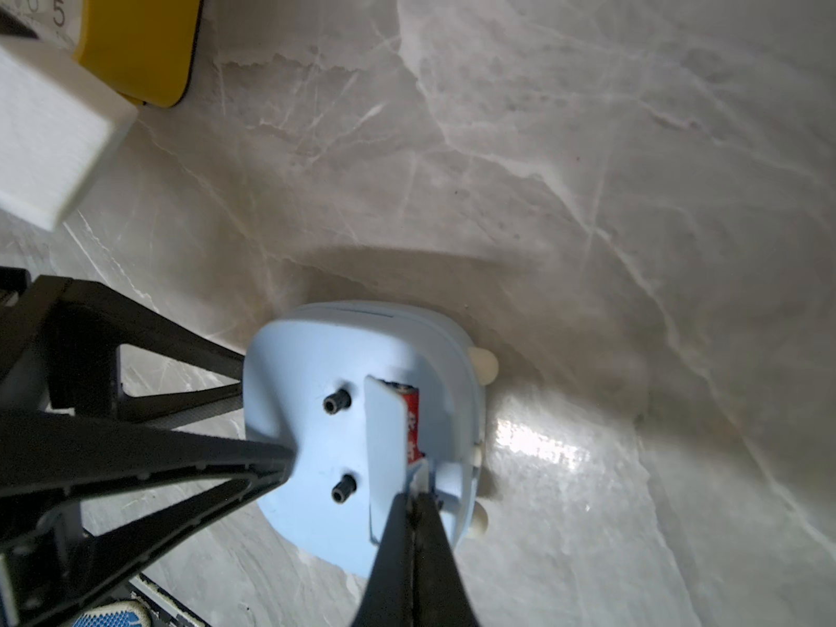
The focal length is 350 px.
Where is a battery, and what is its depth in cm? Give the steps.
Position in the image: (410, 395)
Endpoints: (400, 383), (421, 457)
Apparent span = sqrt((421 - 400)**2 + (457 - 383)**2) = 77 px
Real span ~ 2.3 cm
Distance = focal length * real span / apparent span = 350 * 2.3 / 77 = 10.5 cm
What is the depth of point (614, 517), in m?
0.129
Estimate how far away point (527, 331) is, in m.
0.131
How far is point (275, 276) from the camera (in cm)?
17.4
